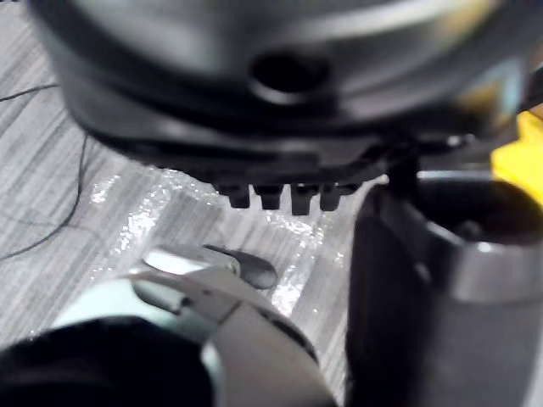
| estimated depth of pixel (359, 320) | 6.3 centimeters |
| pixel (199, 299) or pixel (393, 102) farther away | pixel (199, 299) |
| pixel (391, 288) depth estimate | 5.1 centimeters |
